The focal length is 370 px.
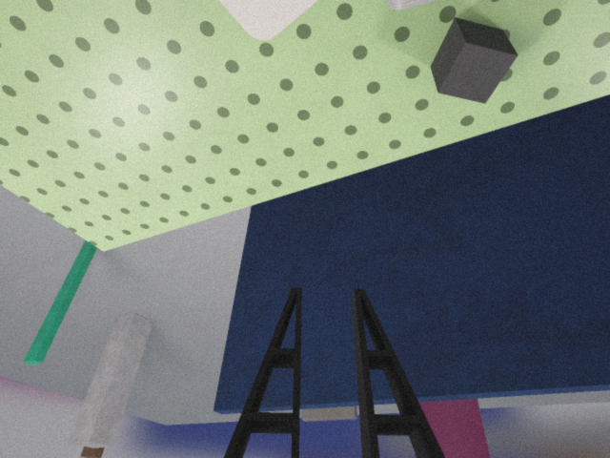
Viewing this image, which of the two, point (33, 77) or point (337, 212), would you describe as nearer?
point (33, 77)

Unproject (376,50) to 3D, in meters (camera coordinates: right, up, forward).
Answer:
(0.041, 0.104, 0.218)

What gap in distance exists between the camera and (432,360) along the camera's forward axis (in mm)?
423

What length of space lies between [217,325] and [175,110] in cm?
238.3

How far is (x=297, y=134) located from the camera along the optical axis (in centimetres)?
26.8

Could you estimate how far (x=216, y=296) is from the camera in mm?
2144

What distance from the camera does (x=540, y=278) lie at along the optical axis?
422 millimetres

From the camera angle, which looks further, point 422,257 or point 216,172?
point 422,257

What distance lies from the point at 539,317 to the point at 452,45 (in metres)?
0.327

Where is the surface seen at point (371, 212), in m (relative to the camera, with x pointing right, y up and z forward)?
(0.105, 0.026, 0.592)

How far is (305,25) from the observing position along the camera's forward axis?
0.209 metres

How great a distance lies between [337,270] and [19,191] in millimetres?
388

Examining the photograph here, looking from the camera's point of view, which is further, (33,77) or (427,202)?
(427,202)

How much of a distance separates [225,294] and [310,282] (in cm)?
164.6

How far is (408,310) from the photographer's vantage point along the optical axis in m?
0.470

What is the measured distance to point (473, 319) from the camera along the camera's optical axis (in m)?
0.429

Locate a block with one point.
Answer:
(472, 60)

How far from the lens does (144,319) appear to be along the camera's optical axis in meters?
2.421
